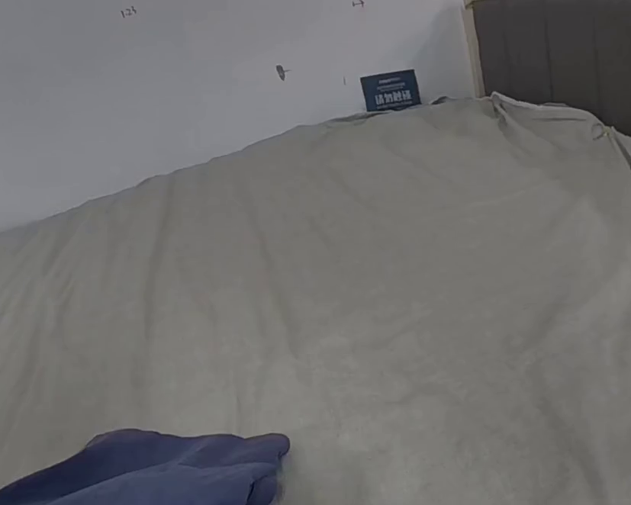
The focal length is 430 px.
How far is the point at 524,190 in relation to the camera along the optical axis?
1.937ft

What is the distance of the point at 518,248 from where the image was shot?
1.532ft

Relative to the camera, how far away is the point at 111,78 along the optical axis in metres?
1.06

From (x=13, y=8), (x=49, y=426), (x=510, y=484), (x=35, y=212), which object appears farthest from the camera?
(x=35, y=212)

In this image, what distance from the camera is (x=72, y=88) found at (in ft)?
3.39

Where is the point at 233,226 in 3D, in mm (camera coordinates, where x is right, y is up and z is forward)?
(-117, 38, 628)

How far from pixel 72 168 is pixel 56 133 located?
115 mm

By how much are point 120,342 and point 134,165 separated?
0.89 metres

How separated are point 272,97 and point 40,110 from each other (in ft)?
2.14

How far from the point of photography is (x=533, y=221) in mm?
513

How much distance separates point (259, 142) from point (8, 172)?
0.74 metres

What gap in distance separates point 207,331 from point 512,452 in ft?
0.94

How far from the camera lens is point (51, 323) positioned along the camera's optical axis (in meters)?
0.47

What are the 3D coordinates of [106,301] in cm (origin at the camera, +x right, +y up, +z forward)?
(-25.7, -5.5, 49.2)

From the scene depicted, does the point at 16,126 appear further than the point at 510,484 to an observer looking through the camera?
Yes

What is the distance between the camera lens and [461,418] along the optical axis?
0.28 meters

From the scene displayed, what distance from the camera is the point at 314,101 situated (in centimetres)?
123.7

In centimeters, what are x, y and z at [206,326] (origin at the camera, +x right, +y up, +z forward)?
(-10.6, -7.2, 41.3)

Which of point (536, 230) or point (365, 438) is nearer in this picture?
point (365, 438)

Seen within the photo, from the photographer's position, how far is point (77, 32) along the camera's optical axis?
98.4 centimetres

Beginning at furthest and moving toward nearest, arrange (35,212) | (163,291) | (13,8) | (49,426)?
(35,212) > (13,8) > (163,291) > (49,426)

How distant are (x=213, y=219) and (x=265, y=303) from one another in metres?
0.28

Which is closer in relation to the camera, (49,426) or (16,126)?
(49,426)
